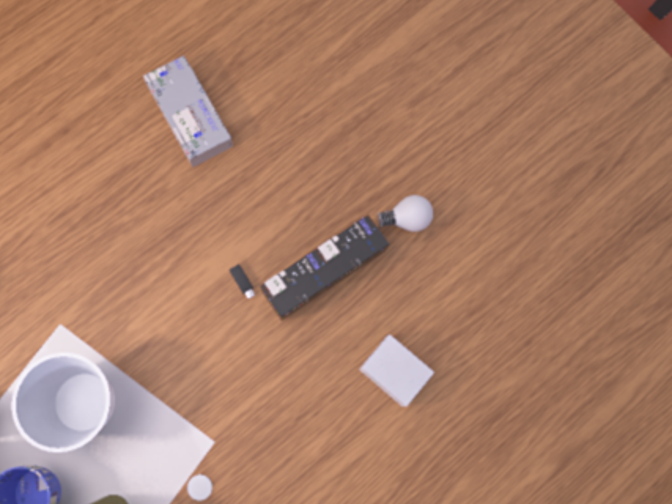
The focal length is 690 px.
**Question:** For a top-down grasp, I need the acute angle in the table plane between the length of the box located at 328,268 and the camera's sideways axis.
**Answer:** 35 degrees

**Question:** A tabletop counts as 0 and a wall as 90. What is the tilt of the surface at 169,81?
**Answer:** 0 degrees

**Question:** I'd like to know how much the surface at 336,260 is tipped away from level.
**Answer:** 0 degrees

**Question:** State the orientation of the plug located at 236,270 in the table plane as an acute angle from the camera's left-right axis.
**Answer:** 58 degrees

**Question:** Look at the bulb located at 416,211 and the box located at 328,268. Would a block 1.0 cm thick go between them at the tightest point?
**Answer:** No

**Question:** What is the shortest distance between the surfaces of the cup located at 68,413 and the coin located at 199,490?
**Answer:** 10.2 cm

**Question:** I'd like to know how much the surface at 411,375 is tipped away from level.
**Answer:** 0 degrees

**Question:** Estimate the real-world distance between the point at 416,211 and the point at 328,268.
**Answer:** 11.0 cm

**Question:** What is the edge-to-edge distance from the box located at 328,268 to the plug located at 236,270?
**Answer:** 0.7 cm

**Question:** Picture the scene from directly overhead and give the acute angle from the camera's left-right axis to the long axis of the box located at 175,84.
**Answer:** 60 degrees

